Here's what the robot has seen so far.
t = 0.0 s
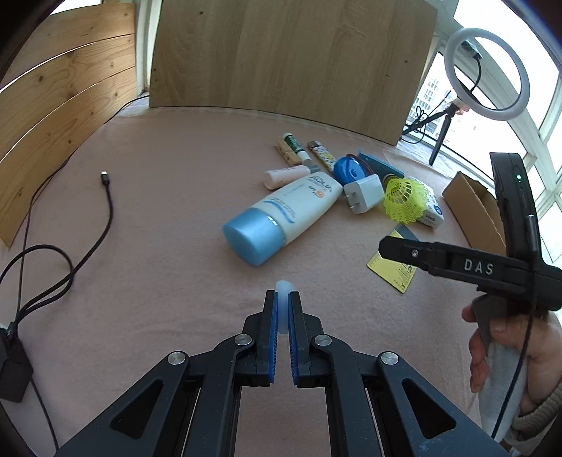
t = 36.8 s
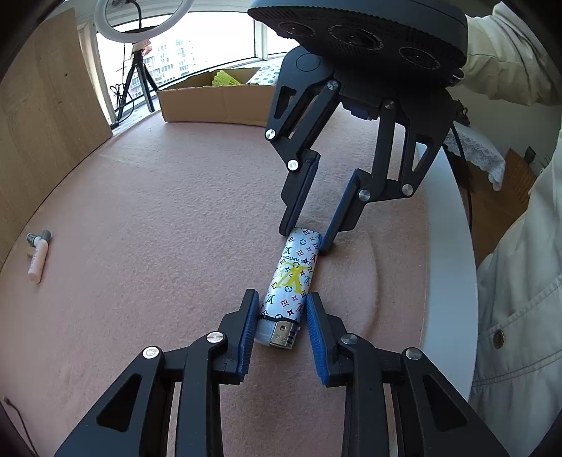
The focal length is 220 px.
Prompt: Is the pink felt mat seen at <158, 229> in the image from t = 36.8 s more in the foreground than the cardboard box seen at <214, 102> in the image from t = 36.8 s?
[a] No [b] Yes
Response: [b]

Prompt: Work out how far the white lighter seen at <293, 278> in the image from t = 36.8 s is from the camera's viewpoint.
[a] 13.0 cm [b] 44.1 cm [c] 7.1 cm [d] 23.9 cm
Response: [a]

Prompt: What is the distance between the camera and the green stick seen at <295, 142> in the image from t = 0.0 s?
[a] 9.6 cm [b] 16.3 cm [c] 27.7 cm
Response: [c]

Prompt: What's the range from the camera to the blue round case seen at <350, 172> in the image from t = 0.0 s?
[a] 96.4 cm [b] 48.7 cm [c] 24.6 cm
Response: [c]

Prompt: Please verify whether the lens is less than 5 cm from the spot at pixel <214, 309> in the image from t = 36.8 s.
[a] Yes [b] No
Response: [b]

